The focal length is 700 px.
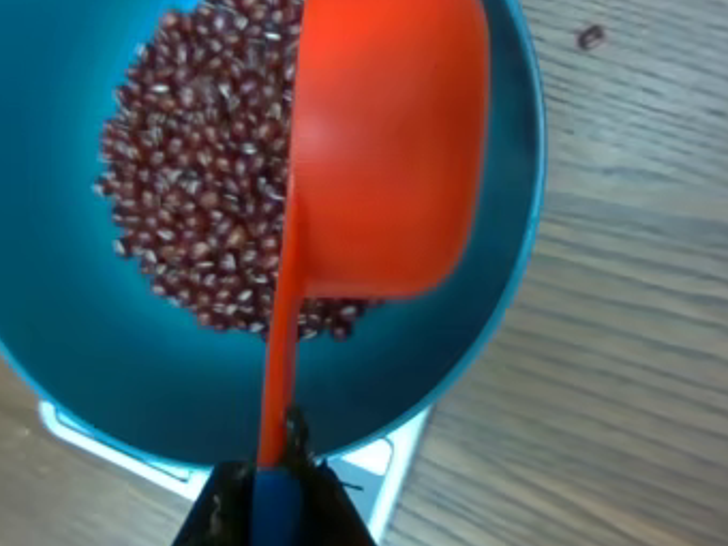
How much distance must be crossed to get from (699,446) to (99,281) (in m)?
0.218

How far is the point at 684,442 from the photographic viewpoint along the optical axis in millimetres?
261

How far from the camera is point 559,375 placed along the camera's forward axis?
266 mm

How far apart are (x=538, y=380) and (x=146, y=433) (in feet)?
0.480

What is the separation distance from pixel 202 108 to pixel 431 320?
101mm

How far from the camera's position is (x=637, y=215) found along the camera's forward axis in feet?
0.833

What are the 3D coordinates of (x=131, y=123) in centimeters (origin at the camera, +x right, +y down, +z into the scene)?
(-8.0, -5.2, 23.1)

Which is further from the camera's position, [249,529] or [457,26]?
[457,26]

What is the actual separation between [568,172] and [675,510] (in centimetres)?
12.8

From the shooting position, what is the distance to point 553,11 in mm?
250

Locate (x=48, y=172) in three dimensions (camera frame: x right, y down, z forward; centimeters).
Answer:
(-10.6, -3.4, 22.3)

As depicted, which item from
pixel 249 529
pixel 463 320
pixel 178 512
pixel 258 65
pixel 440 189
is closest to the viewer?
pixel 249 529

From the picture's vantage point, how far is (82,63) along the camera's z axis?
0.221 meters

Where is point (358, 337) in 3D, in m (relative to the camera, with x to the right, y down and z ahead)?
(-0.002, 0.021, 0.229)

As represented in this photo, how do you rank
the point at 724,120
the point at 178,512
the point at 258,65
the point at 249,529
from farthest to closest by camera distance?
the point at 178,512 → the point at 724,120 → the point at 258,65 → the point at 249,529

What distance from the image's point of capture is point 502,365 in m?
0.269

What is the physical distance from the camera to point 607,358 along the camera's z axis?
262 millimetres

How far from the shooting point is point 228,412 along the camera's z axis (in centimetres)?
21.0

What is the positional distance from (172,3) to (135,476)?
201 mm

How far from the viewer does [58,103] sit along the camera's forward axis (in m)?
0.221

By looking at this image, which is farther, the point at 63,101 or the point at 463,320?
the point at 63,101

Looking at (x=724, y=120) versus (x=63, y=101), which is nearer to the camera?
(x=63, y=101)

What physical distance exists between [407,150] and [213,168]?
0.137m
